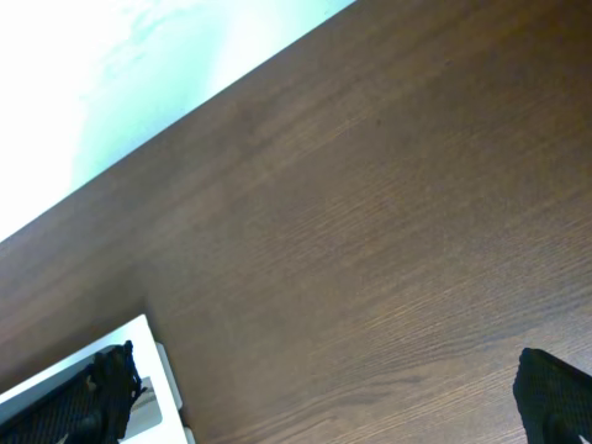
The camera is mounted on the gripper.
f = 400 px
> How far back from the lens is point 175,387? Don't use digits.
Forty-seven centimetres.
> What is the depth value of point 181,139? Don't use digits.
Fifty-five centimetres.
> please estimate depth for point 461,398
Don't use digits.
Thirty-seven centimetres.
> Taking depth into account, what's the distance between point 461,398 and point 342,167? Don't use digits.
Twenty-seven centimetres.
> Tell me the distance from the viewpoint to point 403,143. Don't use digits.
Forty-four centimetres.
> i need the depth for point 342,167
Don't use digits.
Forty-six centimetres.
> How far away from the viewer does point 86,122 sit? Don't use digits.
Fifty centimetres.
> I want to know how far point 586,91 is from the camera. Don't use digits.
Thirty-eight centimetres.
